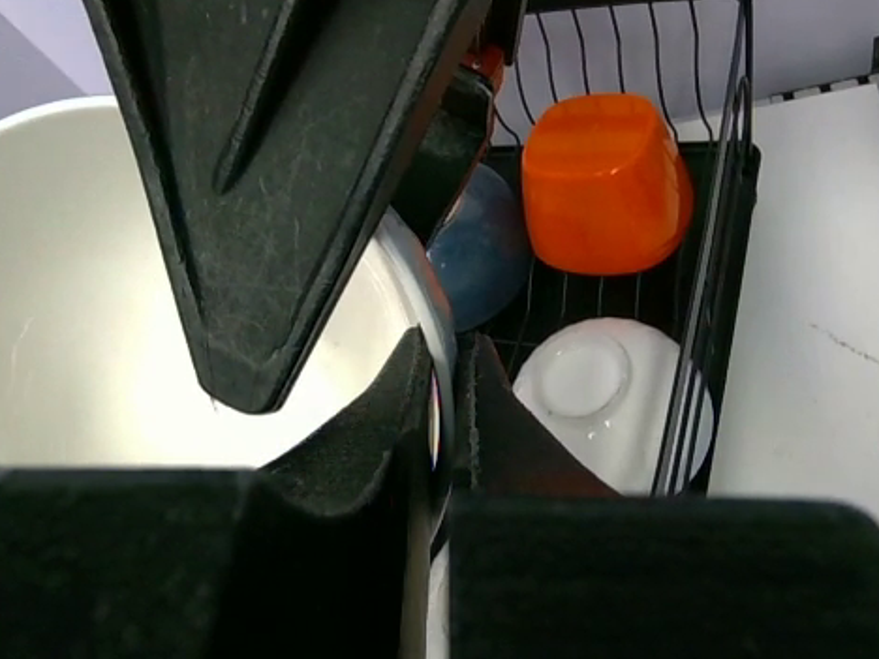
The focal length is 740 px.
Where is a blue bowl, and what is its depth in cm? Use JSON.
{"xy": [479, 252], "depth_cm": 50.1}
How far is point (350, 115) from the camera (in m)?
0.113
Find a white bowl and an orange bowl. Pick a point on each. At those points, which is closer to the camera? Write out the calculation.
White bowl: pixel (596, 380), depth ≈ 38.6 cm
Orange bowl: pixel (609, 196), depth ≈ 44.6 cm
Compare the depths: 38.6 < 44.6
Answer: white bowl
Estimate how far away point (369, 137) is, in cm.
11.3
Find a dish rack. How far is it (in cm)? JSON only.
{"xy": [626, 30], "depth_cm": 56.4}
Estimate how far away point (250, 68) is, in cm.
11.5
